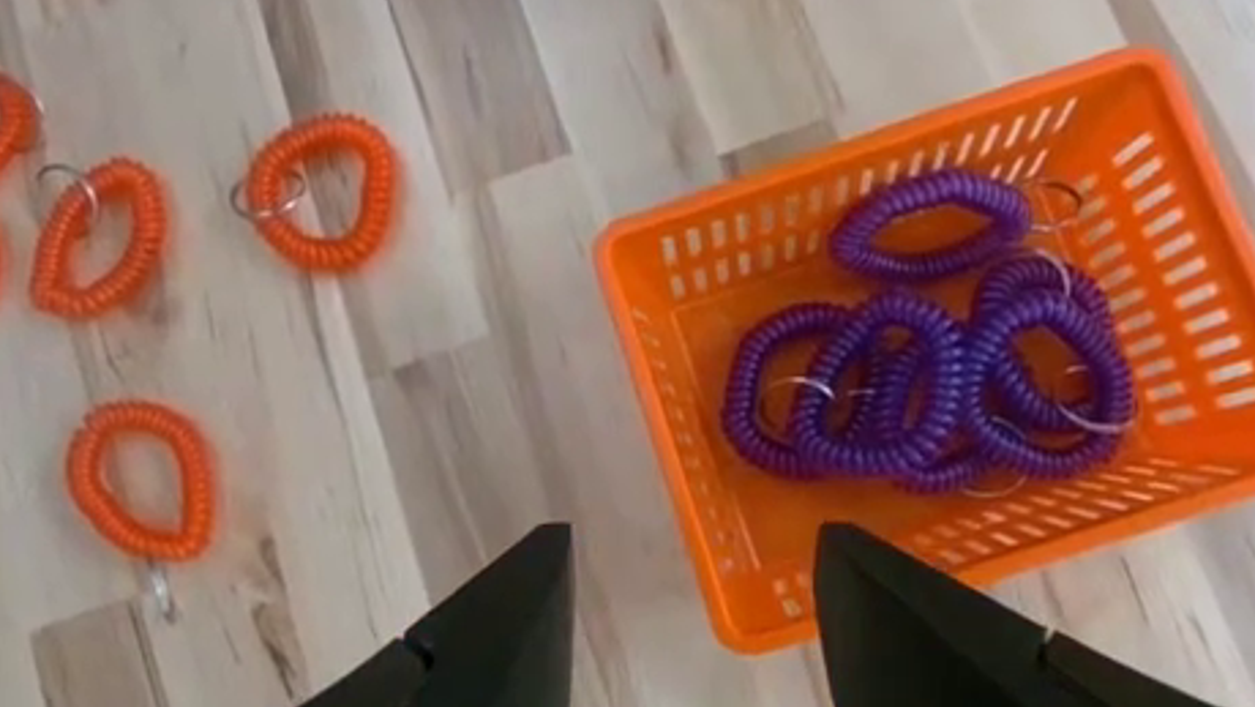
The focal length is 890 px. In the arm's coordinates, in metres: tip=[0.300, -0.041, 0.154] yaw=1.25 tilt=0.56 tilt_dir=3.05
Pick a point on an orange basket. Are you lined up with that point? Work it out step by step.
Orange basket: at (675, 268)
Going straight down, the gripper lands at: (731, 562)
Offset right in the picture ≈ -0.015 m
Offset up in the picture ≈ 0.083 m
Picture right, in the arm's axes = (cos(yaw), sin(yaw)) = (cos(1.25), sin(1.25)) = (0.315, 0.949)
Picture up, in the arm's axes = (-sin(yaw), cos(yaw)) = (-0.949, 0.315)
Move = offset right × picture right + offset up × picture up = -0.015 × (0.315, 0.949) + 0.083 × (-0.949, 0.315) = (-0.083, 0.012) m
New position = tip + move = (0.300, -0.041) + (-0.083, 0.012) = (0.217, -0.029) m
Distance to move = √((-0.083)² + 0.012²) = 0.084 m
Lined up (within 0.02 m)? 0.084 ≥ 0.02, so no
